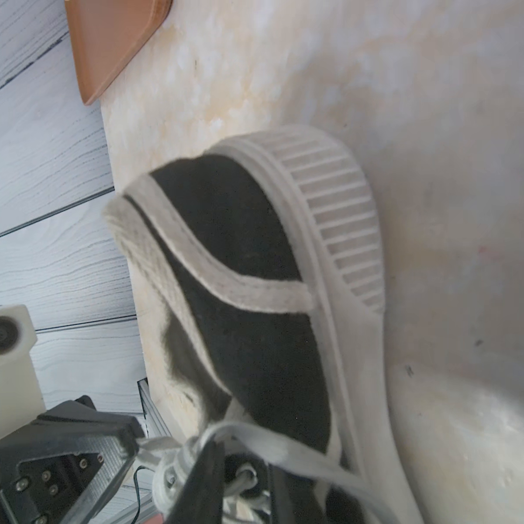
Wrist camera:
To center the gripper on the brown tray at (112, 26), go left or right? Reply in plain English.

left

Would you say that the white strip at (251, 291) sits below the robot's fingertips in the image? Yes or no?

No.

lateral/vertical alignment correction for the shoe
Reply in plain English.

Jog 1 mm to the left and 63 mm up.

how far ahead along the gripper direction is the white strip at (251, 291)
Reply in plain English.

Close to 7 mm.

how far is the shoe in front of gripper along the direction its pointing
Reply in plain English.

Approximately 15 mm.

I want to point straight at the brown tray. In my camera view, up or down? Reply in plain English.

Up, in the camera frame.

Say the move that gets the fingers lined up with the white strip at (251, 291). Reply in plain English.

It needs 0 mm to the right and 49 mm up.

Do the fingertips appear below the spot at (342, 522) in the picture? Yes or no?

No.

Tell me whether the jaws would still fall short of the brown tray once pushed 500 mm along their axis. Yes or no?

no

